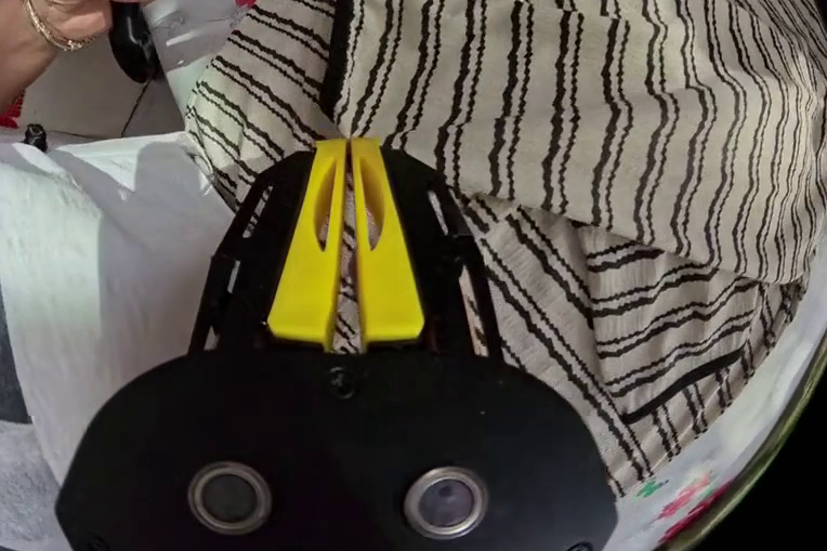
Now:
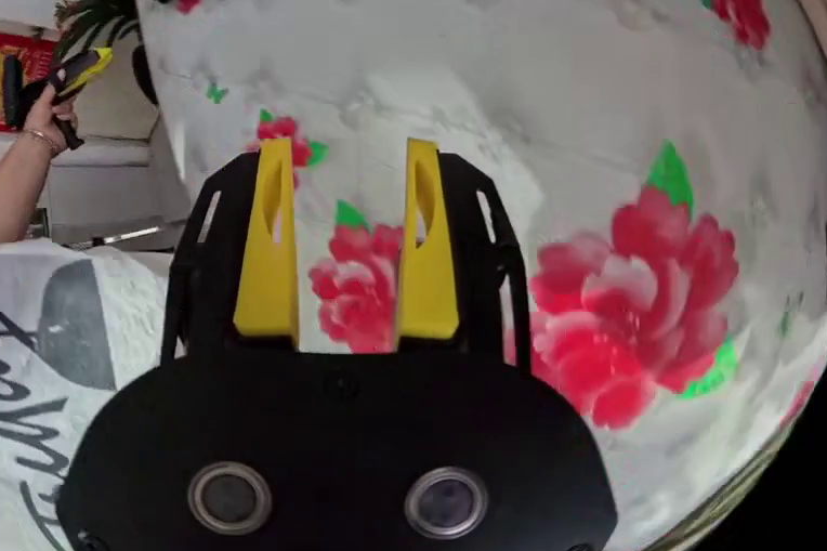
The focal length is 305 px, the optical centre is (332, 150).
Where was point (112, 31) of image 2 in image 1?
hidden
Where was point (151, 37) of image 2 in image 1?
out of view
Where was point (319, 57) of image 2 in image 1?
out of view
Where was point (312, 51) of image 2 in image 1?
out of view
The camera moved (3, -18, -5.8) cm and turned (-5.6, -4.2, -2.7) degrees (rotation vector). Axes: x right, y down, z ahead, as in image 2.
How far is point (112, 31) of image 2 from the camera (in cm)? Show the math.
In image 1: hidden, so can't triangulate
Depth ~ 91.8 cm
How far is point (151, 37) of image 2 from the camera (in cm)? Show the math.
In image 1: out of view, so can't triangulate
Depth ~ 45.5 cm
